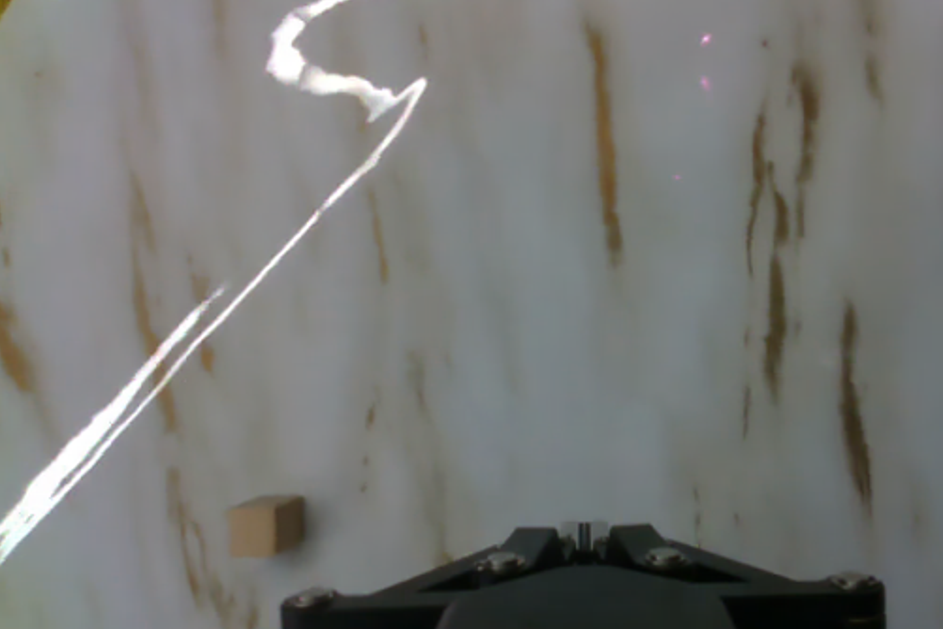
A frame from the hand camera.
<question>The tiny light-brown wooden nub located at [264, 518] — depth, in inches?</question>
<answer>12.6 inches</answer>
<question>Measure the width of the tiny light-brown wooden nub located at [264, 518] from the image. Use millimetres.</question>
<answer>27 millimetres</answer>
